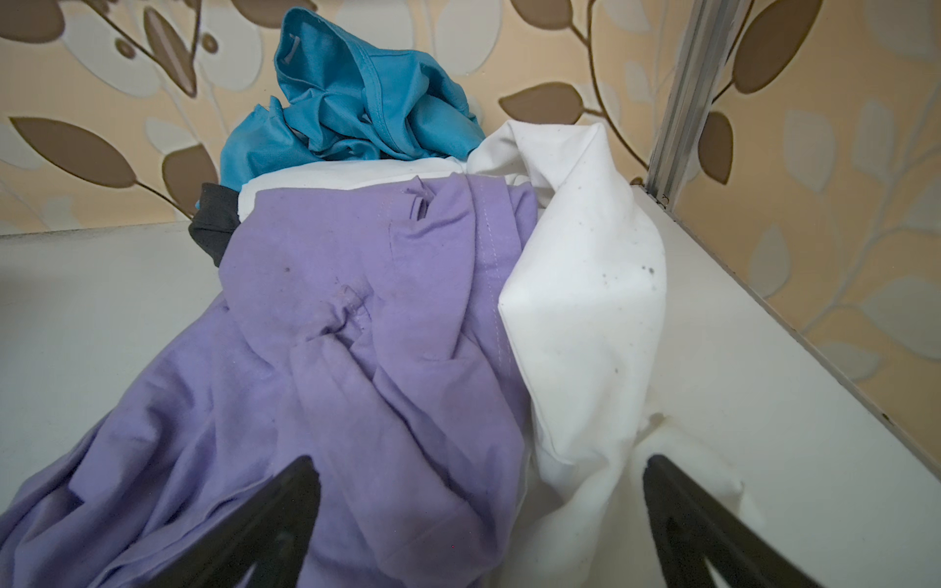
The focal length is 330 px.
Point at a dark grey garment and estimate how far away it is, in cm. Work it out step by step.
Position in the image: (213, 224)
Endpoints: (205, 252), (226, 187)
Size in pixels = √((226 - 205)² + (252 - 187)²) = 68 px
True size ≈ 5.3 cm
Distance from the camera = focal length × true size / size in pixels = 330 × 5.3 / 68 = 25.7 cm
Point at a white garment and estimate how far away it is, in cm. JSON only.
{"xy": [586, 280], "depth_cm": 13.5}
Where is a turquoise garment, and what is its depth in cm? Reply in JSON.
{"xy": [357, 111], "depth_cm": 30.1}
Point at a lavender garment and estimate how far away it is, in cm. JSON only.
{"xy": [357, 331], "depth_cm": 17.0}
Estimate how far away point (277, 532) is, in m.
0.080
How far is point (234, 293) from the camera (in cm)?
18.4
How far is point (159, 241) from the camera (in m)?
0.395
